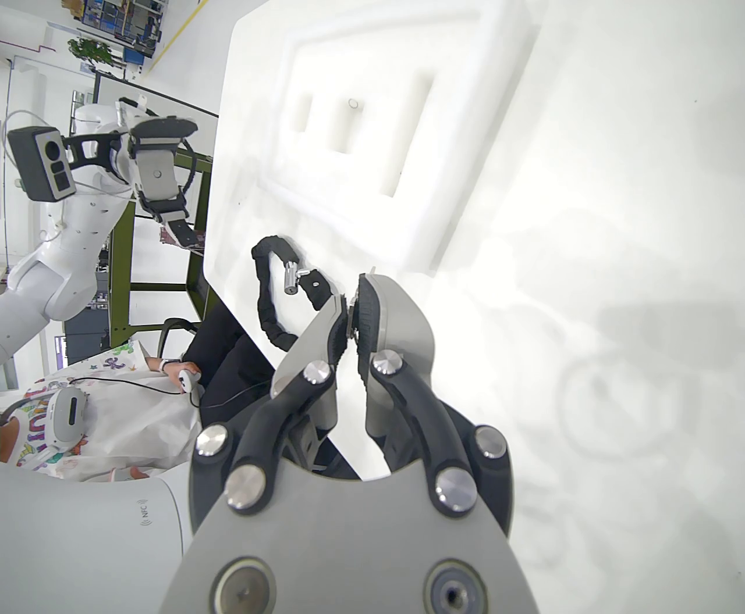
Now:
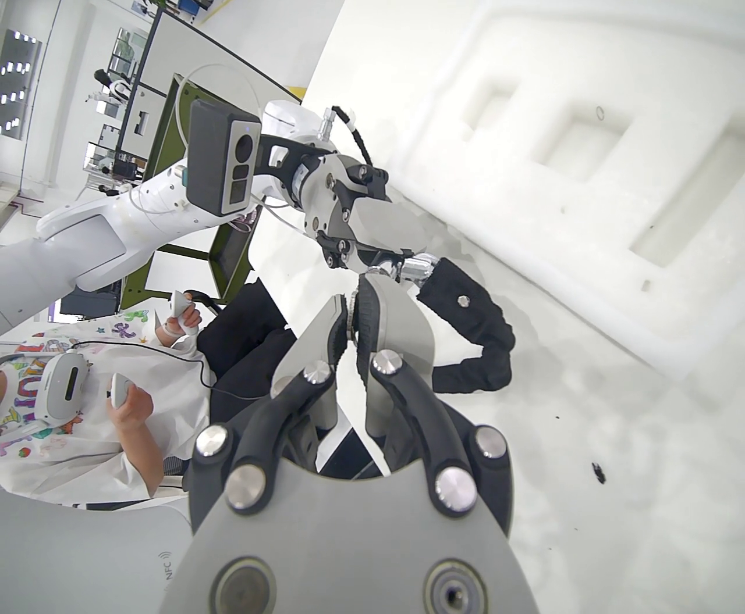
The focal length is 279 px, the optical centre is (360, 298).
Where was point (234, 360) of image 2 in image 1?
[216, 367]
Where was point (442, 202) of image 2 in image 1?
[289, 193]
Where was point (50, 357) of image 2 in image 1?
[52, 394]
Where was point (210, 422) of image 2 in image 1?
[204, 426]
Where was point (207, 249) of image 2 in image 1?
[183, 280]
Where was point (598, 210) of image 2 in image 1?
[363, 171]
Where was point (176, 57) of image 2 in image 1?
hidden
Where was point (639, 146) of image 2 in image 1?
[376, 119]
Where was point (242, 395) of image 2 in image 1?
[223, 397]
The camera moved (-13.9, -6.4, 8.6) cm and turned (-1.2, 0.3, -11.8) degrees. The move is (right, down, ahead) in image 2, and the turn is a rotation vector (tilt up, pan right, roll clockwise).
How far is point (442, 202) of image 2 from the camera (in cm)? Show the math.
Same point in image 1: (289, 193)
Lens distortion: small
With the camera's turn undone = (289, 193) rotated by (1.2, -0.3, 11.8) degrees = (311, 174)
Disparity in x = 311 - 442 = -131 px
Pixels from centre = 311 - 360 = -49 px
Depth = (focal length * move right - pixels from centre * move ahead) / disparity = (279 * (-13.9) - (-49) * 8.6) / (-131) = (-3878.1 - (-421.4)) / (-131) = -3456.7 / (-131) = 26.4 cm
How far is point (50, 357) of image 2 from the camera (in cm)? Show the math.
Same point in image 1: (52, 394)
Lens distortion: too large to triangulate
Estimated depth ≈ 58.9 cm
